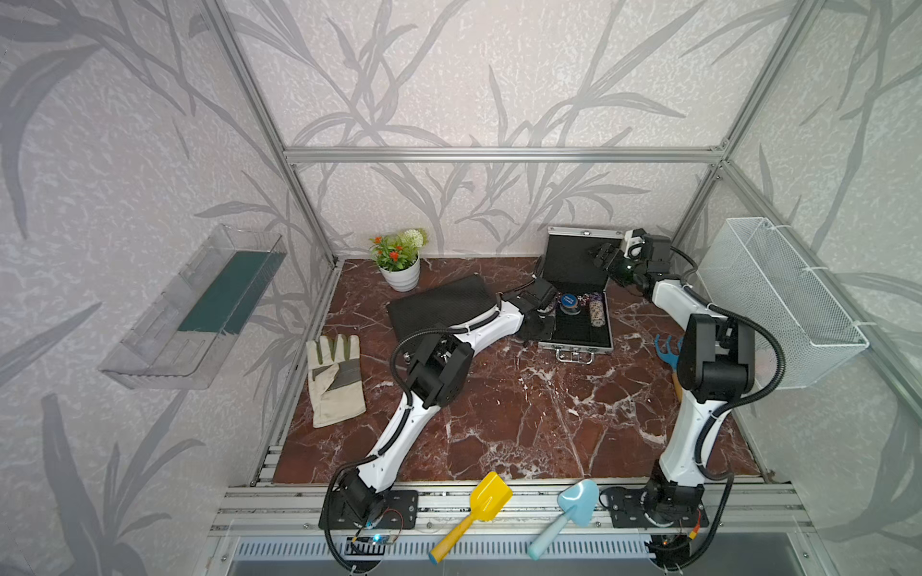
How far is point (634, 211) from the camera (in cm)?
113.9
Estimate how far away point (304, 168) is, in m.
1.007
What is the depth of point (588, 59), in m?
0.806
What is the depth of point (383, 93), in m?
0.860
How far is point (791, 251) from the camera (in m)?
0.738
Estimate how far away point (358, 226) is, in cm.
117.2
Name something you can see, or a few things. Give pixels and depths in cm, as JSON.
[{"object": "potted plant white pot", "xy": [397, 255], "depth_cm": 102.3}, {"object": "beige work glove", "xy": [334, 380], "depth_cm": 92.8}]
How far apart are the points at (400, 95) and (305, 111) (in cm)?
24.6
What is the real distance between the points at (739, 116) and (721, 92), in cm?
8.2
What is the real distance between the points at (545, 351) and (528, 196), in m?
0.473
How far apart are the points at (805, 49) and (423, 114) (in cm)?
84.8
